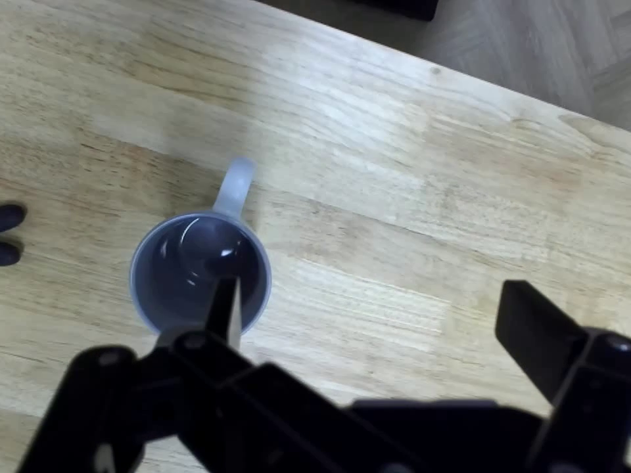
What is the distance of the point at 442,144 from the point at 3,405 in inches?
17.47

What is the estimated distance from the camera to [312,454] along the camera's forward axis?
75 mm

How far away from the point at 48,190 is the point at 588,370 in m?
0.40

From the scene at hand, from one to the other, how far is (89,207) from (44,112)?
8.3 centimetres

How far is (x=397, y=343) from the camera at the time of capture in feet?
1.46

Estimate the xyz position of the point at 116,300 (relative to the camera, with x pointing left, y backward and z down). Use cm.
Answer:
(17.1, -40.3, 5.5)

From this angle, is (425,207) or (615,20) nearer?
(425,207)

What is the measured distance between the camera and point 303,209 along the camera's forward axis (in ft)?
1.36

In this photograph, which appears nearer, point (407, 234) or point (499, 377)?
point (407, 234)

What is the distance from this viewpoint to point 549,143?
0.43 meters

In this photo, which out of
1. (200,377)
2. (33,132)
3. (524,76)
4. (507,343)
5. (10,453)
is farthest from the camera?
(524,76)

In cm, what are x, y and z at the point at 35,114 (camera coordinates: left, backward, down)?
(22.4, -37.2, -9.8)

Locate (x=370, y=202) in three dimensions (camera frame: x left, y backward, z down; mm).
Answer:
(-47, -421, -30)

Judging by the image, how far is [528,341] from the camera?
146 millimetres

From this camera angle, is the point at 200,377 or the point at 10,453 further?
the point at 10,453

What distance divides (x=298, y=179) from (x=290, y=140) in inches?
1.32

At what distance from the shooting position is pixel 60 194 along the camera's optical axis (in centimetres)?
38.4

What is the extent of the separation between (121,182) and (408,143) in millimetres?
243

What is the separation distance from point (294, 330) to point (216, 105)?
0.20m

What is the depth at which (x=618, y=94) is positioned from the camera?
1167mm

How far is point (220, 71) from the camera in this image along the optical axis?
0.39 meters

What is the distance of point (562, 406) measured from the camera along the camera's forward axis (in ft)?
0.29

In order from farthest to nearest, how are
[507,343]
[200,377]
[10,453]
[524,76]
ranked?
1. [524,76]
2. [10,453]
3. [507,343]
4. [200,377]
